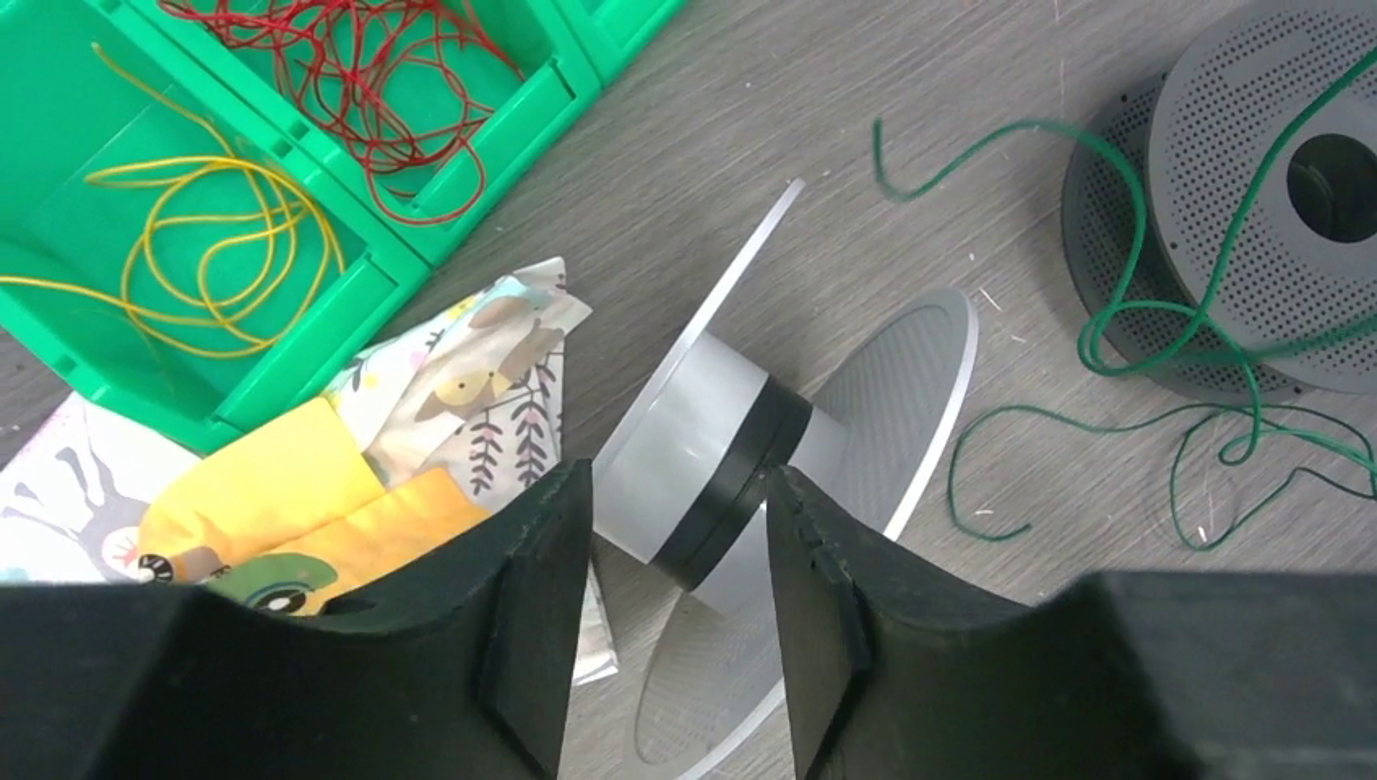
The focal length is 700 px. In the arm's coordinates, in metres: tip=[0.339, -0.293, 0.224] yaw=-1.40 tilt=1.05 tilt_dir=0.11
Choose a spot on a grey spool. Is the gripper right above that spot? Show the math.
Grey spool: at (1259, 65)
Going straight down, the gripper lands at: (657, 491)
Gap right in the image ≈ 0.290 m
Gap up in the image ≈ 0.206 m
Image right, in the arm's axes = (cos(yaw), sin(yaw)) = (cos(-1.40), sin(-1.40)) = (0.170, -0.985)
Image up, in the arm's axes = (-sin(yaw), cos(yaw)) = (0.985, 0.170)
Move = gap right × image right + gap up × image up = 0.290 × (0.170, -0.985) + 0.206 × (0.985, 0.170) = (0.252, -0.251) m
New position = tip + move = (0.339, -0.293) + (0.252, -0.251) = (0.591, -0.544) m
Distance to move = √(0.252² + (-0.251)²) = 0.356 m
Lined up (within 0.02 m)? 0.356 ≥ 0.02, so no
